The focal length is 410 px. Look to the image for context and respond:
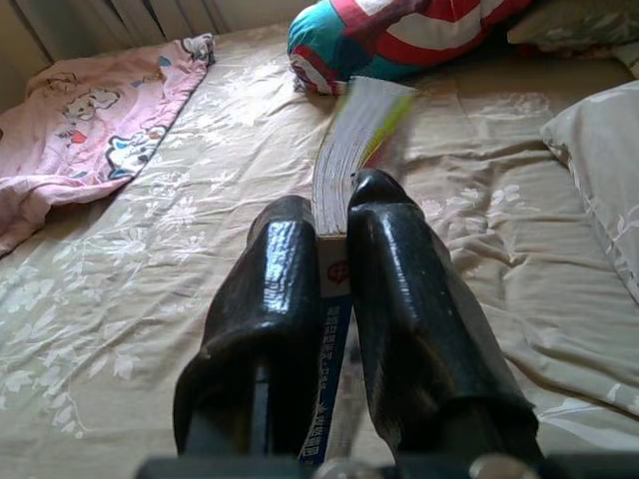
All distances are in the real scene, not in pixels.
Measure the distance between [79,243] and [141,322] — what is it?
274mm

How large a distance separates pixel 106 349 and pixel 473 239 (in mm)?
531

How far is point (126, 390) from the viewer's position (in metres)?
0.50

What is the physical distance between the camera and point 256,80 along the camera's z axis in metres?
1.08

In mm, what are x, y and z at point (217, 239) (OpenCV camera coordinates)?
(-165, 8, 664)

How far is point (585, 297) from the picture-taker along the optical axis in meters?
0.46

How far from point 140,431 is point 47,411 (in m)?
0.14

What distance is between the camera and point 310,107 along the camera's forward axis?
905mm

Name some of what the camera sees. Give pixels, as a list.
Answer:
- book (351, 149)

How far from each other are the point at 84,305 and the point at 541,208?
0.70 metres

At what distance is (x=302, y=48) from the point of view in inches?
33.62

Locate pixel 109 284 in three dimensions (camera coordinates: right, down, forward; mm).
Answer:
(-334, 81, 641)

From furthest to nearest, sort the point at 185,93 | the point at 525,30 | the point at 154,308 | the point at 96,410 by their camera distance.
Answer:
the point at 185,93 → the point at 525,30 → the point at 154,308 → the point at 96,410

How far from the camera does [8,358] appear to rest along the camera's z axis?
1.870ft

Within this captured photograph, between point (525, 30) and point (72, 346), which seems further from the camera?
point (525, 30)

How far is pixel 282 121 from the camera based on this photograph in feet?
2.92

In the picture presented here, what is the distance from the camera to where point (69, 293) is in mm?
644

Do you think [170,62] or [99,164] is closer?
[99,164]
